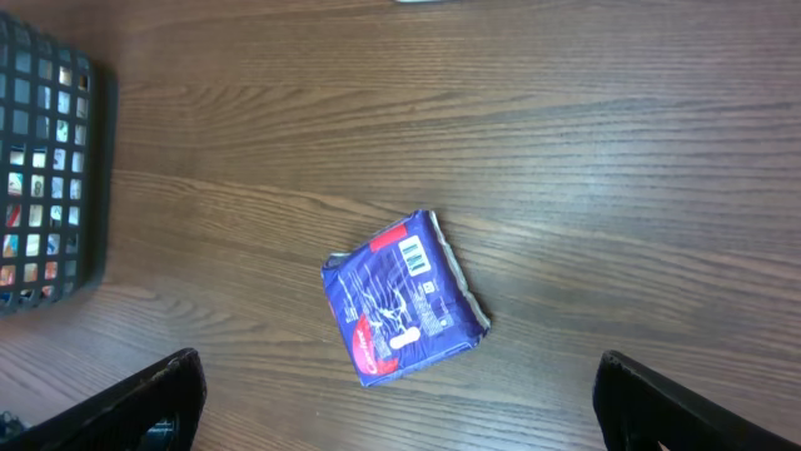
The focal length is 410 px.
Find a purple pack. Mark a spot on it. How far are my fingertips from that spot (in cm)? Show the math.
Where the fingertips would meet: at (395, 372), depth ≈ 9.5 cm
Purple pack: at (409, 317), depth ≈ 35.6 cm
Ahead = object depth - fingertip depth = 35.6 - 9.5 = 26.1 cm
Right of the fingertips ≈ 1.2 cm
Down from the fingertips ≈ 4.8 cm
Distance = √(ahead² + right² + down²) = √(26.1² + 1.2² + 4.8²) = 26.6 cm
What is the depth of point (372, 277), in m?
0.37
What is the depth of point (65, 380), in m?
0.63
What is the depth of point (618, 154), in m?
0.35
